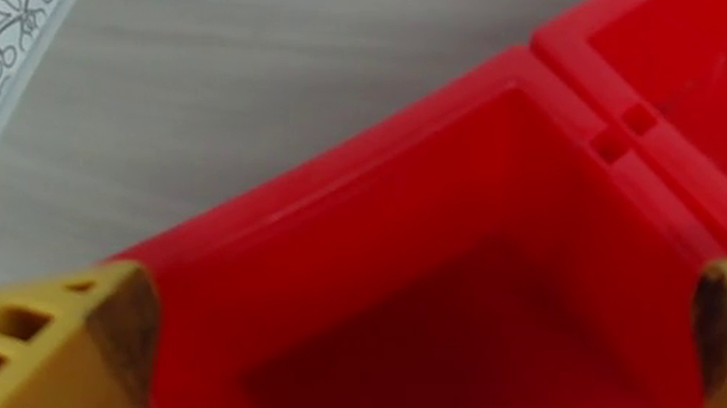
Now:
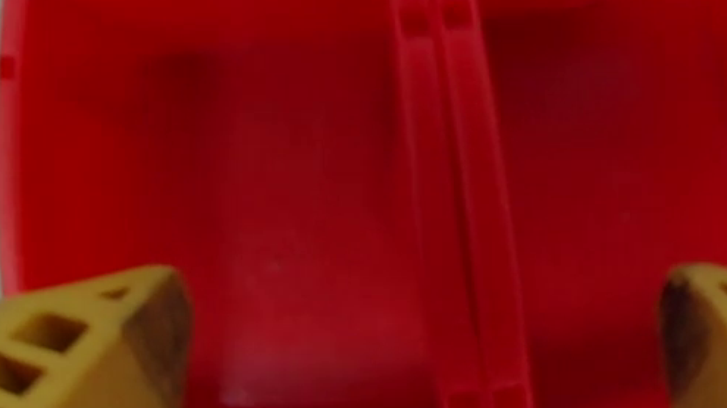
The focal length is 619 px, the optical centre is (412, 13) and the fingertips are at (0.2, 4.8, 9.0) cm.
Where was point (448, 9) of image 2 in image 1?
[629, 120]
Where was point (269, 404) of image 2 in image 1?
out of view
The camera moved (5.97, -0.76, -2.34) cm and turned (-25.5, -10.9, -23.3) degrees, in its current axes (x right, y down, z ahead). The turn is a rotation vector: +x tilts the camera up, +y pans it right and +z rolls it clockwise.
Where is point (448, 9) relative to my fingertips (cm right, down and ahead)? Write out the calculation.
Match in image 1: (629, 120)
Lens distortion: small
Corrected for the turn = (629, 120) rotated by (25.5, 10.9, 23.3) degrees = (759, -46)
Shift in x = 759 − 448 = 311 px
Pixels from centre = 759 − 412 = 347 px
Depth = (focal length × move right − pixels from centre × move ahead) ÷ shift = (619 × 5.97 − 347 × (-2.34)) ÷ 311 = (3695.43 − (-811.98)) ÷ 311 = 4507.41 ÷ 311 = 14.5 cm
Right of the camera = (x − centre x) × depth ÷ focal length = (448 − 412) × 14.5 ÷ 619 = 0.8 cm
Down from the camera = (y − centre y) × depth ÷ focal length = (9 − 13) × 14.5 ÷ 619 = -0.1 cm
From the fingertips = (right, down, depth) − fingertips = (0.8, -0.1, 14.5) − (0.2, 4.8, 9.0) = (0.6, -4.9, 5.5) cm
Between the fingers? no
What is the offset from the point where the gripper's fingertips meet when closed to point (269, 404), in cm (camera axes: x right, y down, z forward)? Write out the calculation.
Match in image 1: out of view, so can't triangulate
Depth ≈ 17.5 cm
Right of the camera ≈ -5.0 cm
Down from the camera ≈ 13.6 cm
From the fingertips = (right, down, depth) − fingertips = (-5.0, 13.6, 17.5) − (0.2, 4.8, 9.0) = (-5.2, 8.8, 8.5) cm
Between the fingers? no
